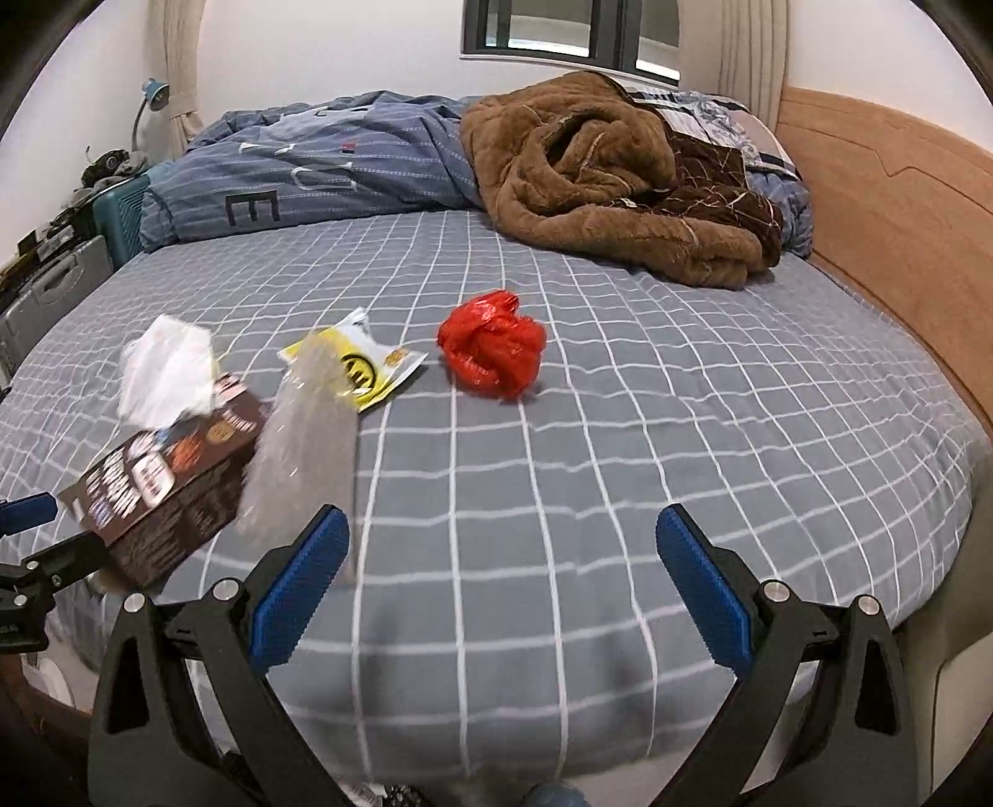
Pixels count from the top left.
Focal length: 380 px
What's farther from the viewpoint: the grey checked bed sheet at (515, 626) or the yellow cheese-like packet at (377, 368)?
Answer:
the yellow cheese-like packet
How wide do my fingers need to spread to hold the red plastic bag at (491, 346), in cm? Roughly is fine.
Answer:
approx. 7 centimeters
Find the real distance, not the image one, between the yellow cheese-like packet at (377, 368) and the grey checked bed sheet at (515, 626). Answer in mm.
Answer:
approx. 209 millimeters
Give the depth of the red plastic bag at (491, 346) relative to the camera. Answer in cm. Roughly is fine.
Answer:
approx. 27 centimeters
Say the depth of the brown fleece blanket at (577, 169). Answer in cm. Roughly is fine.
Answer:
approx. 59 centimeters
